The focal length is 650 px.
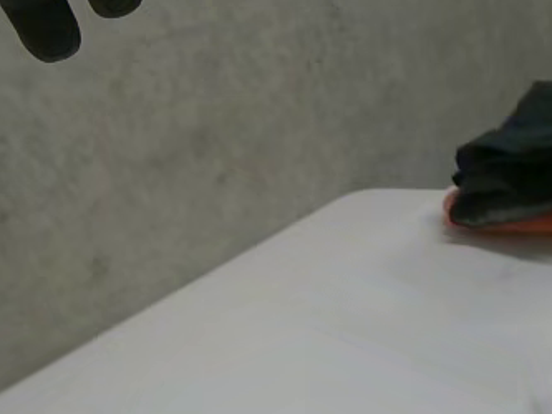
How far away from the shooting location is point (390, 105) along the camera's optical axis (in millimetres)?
1090

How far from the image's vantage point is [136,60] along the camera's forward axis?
2.541ft

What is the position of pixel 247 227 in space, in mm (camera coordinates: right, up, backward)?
(-38, -28, -895)

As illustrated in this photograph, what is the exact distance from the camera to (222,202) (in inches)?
34.06

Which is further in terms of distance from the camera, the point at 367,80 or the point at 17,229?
the point at 367,80

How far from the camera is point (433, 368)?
0.490 m

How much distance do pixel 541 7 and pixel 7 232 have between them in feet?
4.105

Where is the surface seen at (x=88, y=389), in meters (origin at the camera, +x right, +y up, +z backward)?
(-0.177, -0.173, -0.625)

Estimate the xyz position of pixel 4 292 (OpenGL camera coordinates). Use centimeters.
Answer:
(-27.9, -8.8, -68.3)

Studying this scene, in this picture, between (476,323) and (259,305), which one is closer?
(476,323)

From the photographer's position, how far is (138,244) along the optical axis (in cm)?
78.5

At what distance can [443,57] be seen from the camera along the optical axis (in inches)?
46.84

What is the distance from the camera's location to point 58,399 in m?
0.621

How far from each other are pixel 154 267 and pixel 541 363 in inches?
18.93

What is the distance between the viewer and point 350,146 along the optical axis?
3.368 feet

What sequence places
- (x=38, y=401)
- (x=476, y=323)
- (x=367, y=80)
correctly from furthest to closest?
(x=367, y=80), (x=38, y=401), (x=476, y=323)

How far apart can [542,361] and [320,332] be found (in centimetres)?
20.3

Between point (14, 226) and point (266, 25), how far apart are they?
433mm

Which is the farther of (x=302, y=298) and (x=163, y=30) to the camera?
(x=163, y=30)

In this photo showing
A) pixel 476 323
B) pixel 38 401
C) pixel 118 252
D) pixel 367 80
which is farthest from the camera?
pixel 367 80

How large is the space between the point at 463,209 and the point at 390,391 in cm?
25.8

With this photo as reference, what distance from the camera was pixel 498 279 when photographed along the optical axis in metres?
0.595

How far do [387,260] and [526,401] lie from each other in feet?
0.985
